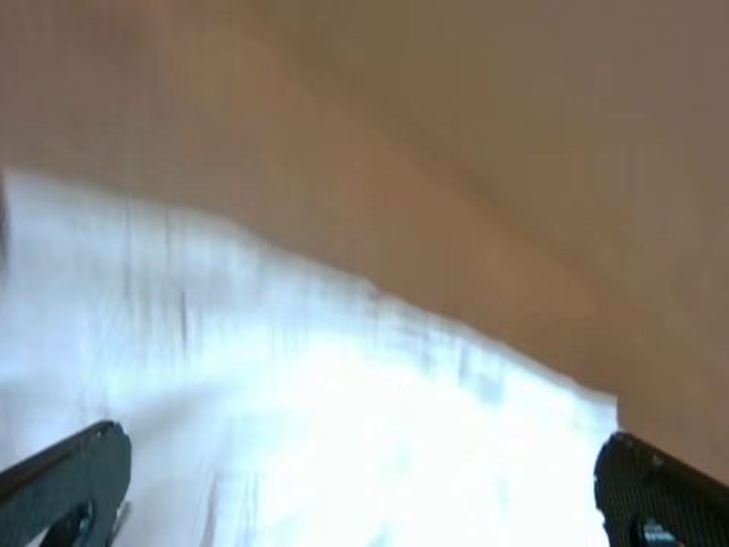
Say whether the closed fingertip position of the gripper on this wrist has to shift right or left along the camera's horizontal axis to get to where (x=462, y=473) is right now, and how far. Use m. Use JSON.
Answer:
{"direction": "right", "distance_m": 0.065}

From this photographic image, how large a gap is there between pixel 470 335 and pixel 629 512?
0.929 feet

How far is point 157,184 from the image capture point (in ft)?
0.76

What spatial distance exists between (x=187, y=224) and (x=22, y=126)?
75 millimetres

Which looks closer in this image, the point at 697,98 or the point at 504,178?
the point at 697,98

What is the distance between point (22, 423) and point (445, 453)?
234mm

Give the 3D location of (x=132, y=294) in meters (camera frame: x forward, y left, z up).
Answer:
(0.212, 0.100, -0.009)

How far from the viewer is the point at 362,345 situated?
29.1 cm

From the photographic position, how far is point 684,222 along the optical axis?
1.356 feet

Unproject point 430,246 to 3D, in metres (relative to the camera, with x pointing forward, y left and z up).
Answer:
(0.358, -0.048, 0.019)

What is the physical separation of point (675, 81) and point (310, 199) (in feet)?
0.74

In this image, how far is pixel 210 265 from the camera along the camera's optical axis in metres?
0.24

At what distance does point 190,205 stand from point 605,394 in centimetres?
43.6

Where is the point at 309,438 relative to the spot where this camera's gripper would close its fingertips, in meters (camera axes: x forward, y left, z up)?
(0.158, 0.028, -0.051)

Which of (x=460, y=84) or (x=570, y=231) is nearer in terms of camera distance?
(x=460, y=84)

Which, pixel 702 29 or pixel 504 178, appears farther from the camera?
pixel 504 178

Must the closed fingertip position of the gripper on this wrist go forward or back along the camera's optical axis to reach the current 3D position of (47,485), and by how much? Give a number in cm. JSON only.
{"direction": "back", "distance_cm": 2.4}

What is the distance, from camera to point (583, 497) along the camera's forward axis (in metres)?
0.42

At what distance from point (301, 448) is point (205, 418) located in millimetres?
54

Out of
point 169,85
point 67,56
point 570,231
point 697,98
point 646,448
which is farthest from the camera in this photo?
point 570,231

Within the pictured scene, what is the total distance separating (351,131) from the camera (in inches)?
13.00

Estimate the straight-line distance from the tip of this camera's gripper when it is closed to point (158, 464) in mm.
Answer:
143

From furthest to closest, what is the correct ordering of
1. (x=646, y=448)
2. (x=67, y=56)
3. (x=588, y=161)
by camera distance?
(x=588, y=161) → (x=67, y=56) → (x=646, y=448)

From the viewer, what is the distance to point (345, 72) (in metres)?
0.32

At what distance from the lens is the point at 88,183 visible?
0.21m

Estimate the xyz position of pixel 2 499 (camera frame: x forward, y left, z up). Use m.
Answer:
(0.064, 0.047, -0.029)

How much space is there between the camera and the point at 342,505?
256 mm
